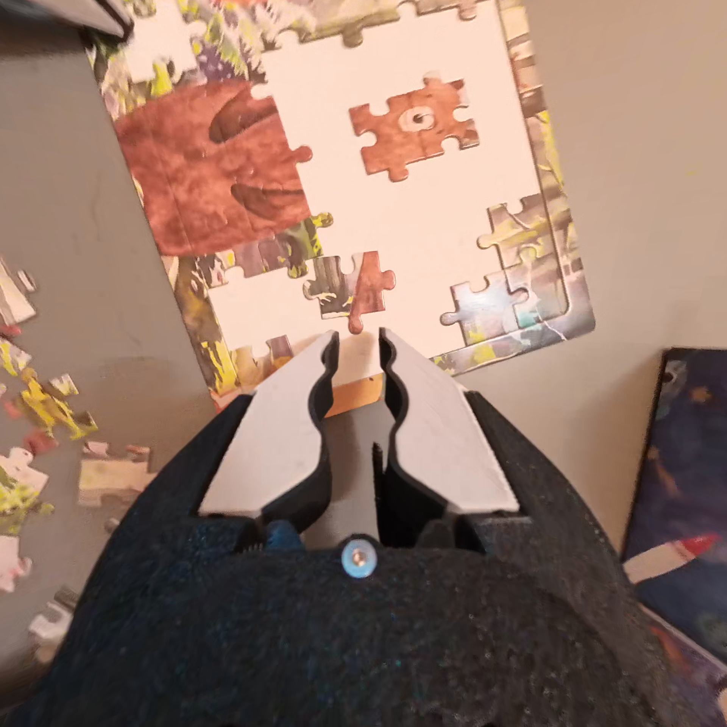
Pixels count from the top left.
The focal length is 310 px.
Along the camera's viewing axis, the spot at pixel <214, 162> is 15.2cm out.
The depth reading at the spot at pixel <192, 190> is 15.2cm.
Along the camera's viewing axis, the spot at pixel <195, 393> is 15.9cm out.
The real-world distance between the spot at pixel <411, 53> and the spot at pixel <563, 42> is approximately 8.4cm.
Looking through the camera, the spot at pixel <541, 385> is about 17.6cm away.
